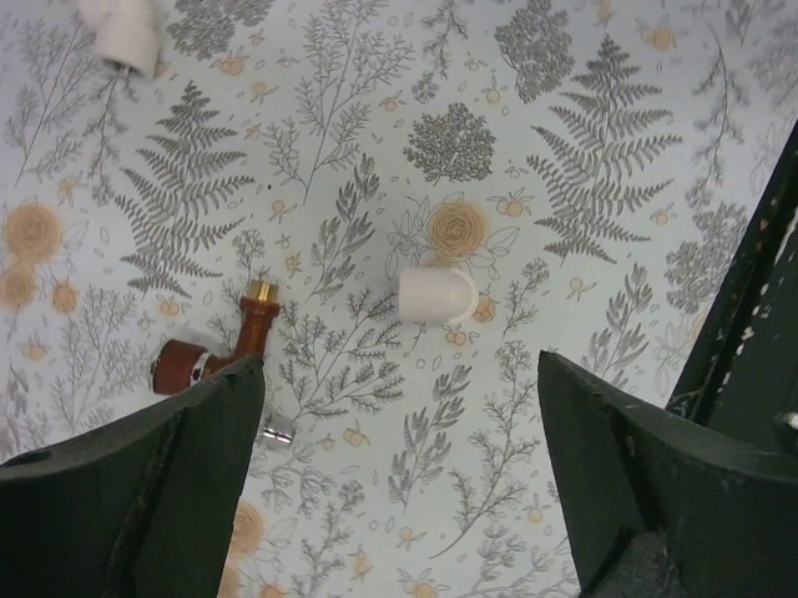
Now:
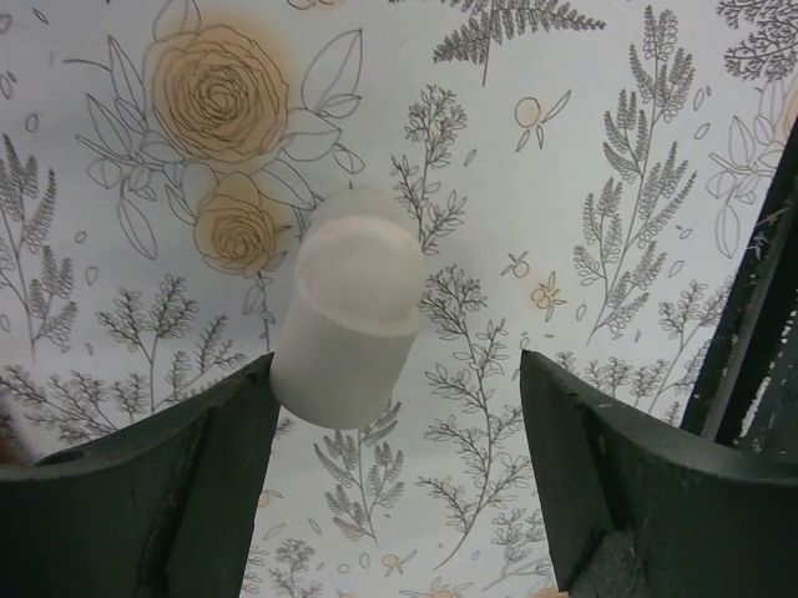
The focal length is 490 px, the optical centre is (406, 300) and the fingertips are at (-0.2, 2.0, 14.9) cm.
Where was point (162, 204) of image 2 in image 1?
[408, 259]
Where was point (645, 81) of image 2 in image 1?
[630, 291]
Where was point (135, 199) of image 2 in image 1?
[398, 253]
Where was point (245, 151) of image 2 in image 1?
[453, 252]
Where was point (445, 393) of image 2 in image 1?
[490, 413]
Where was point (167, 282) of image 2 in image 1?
[388, 292]
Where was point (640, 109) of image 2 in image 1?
[626, 302]
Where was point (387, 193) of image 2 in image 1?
[503, 294]
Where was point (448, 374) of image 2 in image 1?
[496, 401]
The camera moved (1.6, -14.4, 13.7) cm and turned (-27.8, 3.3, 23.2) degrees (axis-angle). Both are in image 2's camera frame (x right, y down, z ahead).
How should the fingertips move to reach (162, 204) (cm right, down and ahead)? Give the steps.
Same point in image 1: (408, 259)
Lens distortion: small
With the camera's turn undone = (408, 259) rotated by (27.8, -3.3, -23.2) degrees = (304, 4)
Disparity in y = 4 - 204 = -200 px
Pixels from centre = 4 - 300 = -296 px
Depth = (focal length * move down - pixels from centre * move ahead) / disparity = (490 * (-14.4) - (-296) * 13.7) / (-200) = (-7056 - (-4055.2)) / (-200) = -3000.8 / (-200) = 15.0 cm
Right of the camera = (x - centre x) * depth / focal length = (162 - 406) * 15.0 / 490 = -7.5 cm
Down from the camera = (y - centre y) * depth / focal length = (204 - 300) * 15.0 / 490 = -2.9 cm
From the fingertips = (right, down, depth) - fingertips = (-7.5, -2.9, 15.0) - (-0.2, 2.0, 14.9) = (-7.3, -4.9, 0.1) cm
Between the fingers? no
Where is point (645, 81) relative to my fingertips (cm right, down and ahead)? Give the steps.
Same point in image 1: (630, 291)
Lens distortion: small
With the camera's turn undone = (630, 291) rotated by (27.8, -3.3, -23.2) degrees = (557, -64)
Disparity in y = -64 - 81 = -145 px
Pixels from centre = -64 - 300 = -364 px
Depth = (focal length * move down - pixels from centre * move ahead) / disparity = (490 * (-14.4) - (-364) * 13.7) / (-145) = (-7056 - (-4986.8)) / (-145) = -2069.2 / (-145) = 14.3 cm
Right of the camera: about 7.1 cm
Down from the camera: about -6.5 cm
From the fingertips = (right, down, depth) - fingertips = (7.1, -6.5, 14.3) - (-0.2, 2.0, 14.9) = (7.3, -8.5, -0.6) cm
Between the fingers? no
